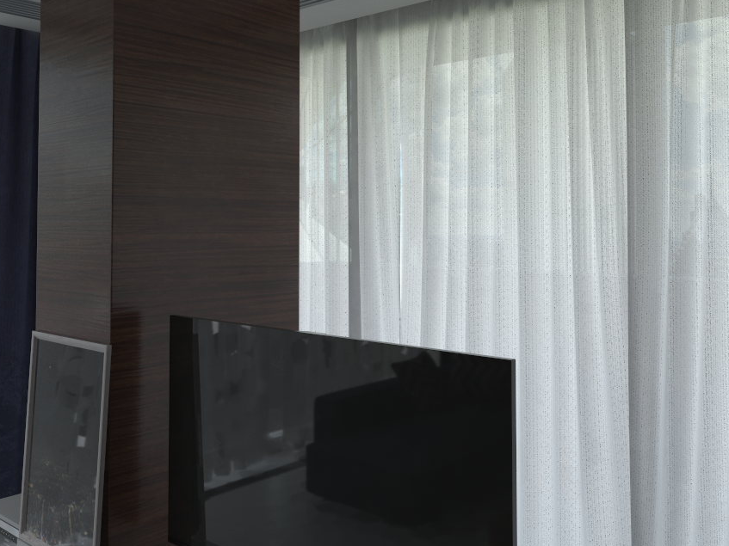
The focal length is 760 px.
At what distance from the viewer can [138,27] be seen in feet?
7.80

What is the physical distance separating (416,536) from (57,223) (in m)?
1.60

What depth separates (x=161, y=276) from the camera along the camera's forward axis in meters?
2.50

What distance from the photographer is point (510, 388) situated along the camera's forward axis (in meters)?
1.61

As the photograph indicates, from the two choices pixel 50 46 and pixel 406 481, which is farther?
pixel 50 46

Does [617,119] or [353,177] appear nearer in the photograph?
[617,119]

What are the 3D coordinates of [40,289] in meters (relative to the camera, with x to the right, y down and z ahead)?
(-1.13, 0.05, 2.68)

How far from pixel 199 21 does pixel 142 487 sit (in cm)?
154

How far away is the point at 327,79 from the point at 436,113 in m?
0.72

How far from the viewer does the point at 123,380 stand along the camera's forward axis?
95.3 inches

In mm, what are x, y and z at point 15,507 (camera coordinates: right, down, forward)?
(-1322, 883, 2993)

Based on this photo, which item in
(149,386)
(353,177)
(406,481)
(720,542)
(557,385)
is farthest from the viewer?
(353,177)

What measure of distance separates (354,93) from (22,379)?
220 centimetres

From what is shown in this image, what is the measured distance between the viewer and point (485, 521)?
1.67 metres

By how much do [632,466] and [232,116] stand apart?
1914mm

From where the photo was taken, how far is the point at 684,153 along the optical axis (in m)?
2.58

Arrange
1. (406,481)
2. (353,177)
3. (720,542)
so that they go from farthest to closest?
1. (353,177)
2. (720,542)
3. (406,481)

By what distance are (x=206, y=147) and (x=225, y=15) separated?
1.58ft

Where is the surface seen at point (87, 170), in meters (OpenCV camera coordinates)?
(-0.90, -0.33, 2.45)

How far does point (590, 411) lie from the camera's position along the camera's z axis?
293cm

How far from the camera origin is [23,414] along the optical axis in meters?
3.94

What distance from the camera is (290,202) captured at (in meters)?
2.90

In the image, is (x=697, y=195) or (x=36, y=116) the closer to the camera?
(x=697, y=195)
